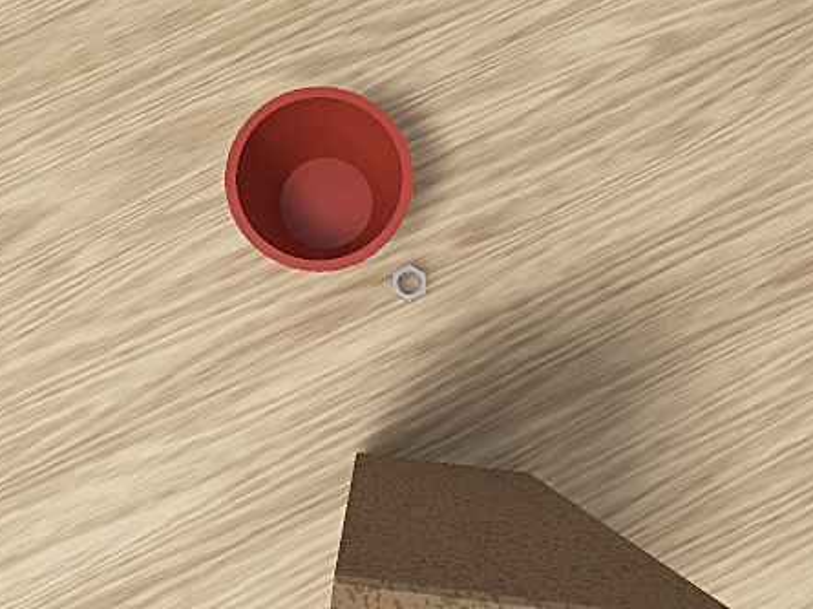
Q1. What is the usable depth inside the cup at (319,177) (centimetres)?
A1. ~3.5 cm

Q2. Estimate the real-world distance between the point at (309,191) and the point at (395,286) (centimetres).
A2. ~3.9 cm

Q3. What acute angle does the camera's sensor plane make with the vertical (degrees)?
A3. ~85°

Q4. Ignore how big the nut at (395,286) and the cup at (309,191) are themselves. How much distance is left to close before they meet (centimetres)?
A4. ~1.1 cm

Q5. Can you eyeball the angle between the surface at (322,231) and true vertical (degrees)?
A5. ~90°

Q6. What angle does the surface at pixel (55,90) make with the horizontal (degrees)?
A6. ~0°

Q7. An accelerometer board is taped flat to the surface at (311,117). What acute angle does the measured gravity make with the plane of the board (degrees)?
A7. ~11°

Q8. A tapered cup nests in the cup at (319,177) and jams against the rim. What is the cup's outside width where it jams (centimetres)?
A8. ~4.4 cm

